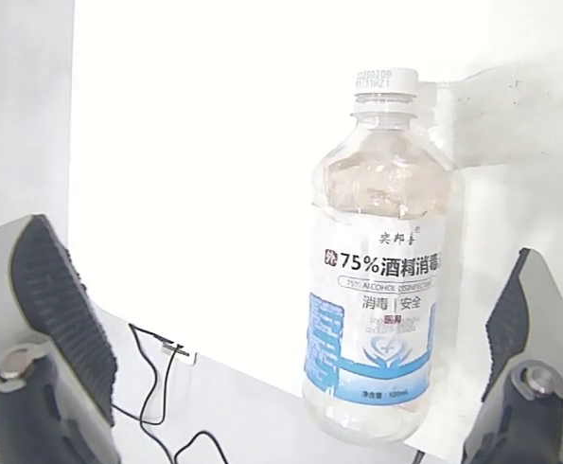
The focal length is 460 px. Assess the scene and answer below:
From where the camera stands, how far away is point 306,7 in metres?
0.251

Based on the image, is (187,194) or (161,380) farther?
(161,380)

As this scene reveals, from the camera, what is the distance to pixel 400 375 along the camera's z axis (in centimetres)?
21.1

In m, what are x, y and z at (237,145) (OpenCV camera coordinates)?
(-0.027, -0.055, 0.288)

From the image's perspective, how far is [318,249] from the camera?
216 millimetres

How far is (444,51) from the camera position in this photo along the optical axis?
8.85 inches

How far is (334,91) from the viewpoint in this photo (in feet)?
0.833

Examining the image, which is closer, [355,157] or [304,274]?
[355,157]

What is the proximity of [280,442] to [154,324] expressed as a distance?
87.1cm

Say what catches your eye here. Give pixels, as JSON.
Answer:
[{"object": "clear labelled bottle", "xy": [378, 294]}]

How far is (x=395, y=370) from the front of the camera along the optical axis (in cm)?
21.0

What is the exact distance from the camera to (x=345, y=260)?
0.673ft

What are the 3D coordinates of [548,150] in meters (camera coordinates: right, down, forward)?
(0.128, -0.039, 0.213)

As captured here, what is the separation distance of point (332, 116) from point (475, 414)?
187 millimetres

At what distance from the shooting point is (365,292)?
0.667 feet

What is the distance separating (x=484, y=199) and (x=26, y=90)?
1315 mm

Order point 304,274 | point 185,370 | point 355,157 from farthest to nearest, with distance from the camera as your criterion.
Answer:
point 185,370 → point 304,274 → point 355,157

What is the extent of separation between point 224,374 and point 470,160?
100.5 cm
